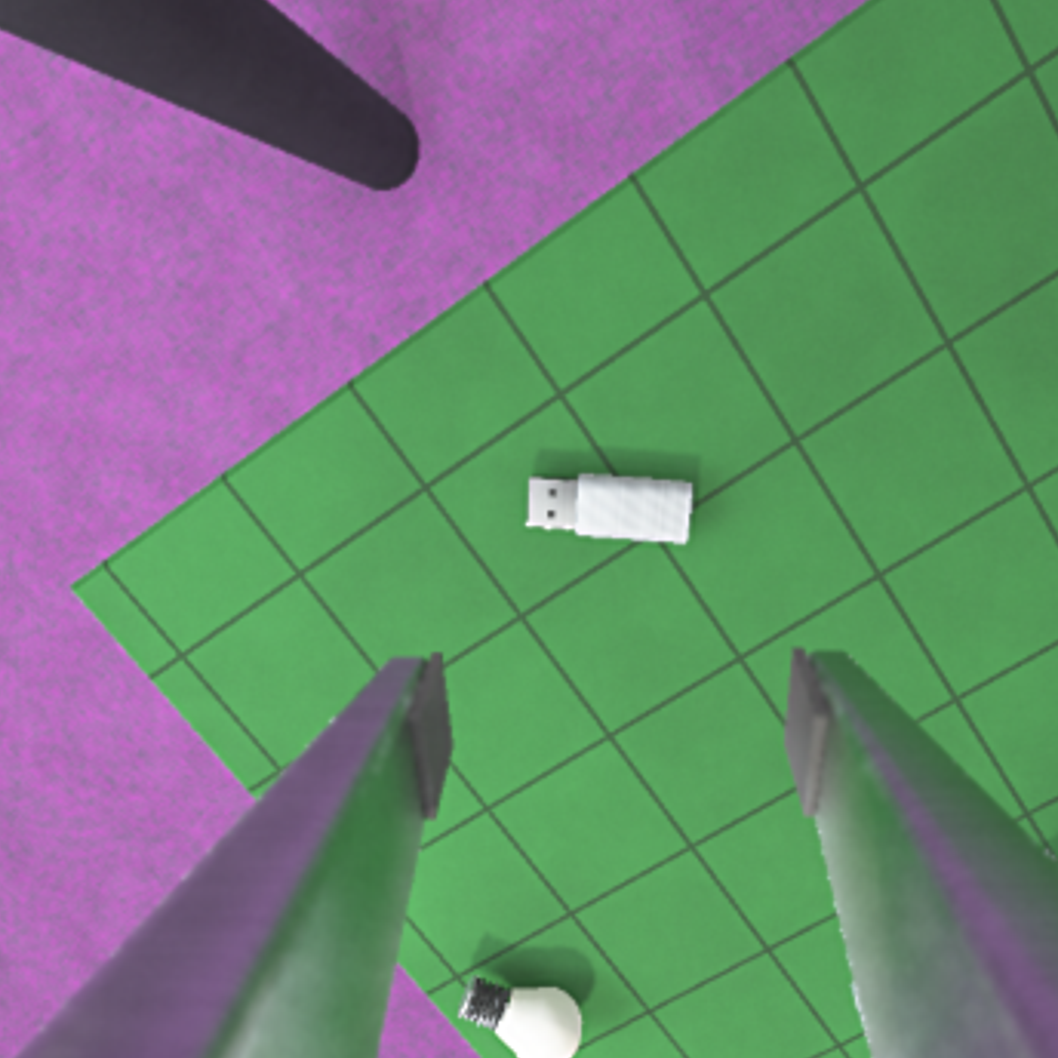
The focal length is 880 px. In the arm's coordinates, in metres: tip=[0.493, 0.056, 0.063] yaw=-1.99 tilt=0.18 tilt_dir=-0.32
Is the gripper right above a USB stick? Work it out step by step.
USB stick: pixel (610, 505)
Where the gripper would land: (621, 523)
Error right in the image ≈ -0.003 m
Error up in the image ≈ 0.004 m
Image right, in the arm's axes = (cos(yaw), sin(yaw)) = (cos(-1.99), sin(-1.99)) = (-0.407, -0.913)
Image up, in the arm's axes = (-sin(yaw), cos(yaw)) = (0.913, -0.407)
Move = error right · image right + error up · image up = -0.003 · (-0.407, -0.913) + 0.004 · (0.913, -0.407) = (0.005, 0.001) m
Goal = tip + move = (0.493, 0.056) + (0.005, 0.001) = (0.498, 0.057) m
Length of the move = √(0.005² + 0.001²) = 0.005 m
Lined up (within 0.02 m)? 0.005 < 0.02, so yes
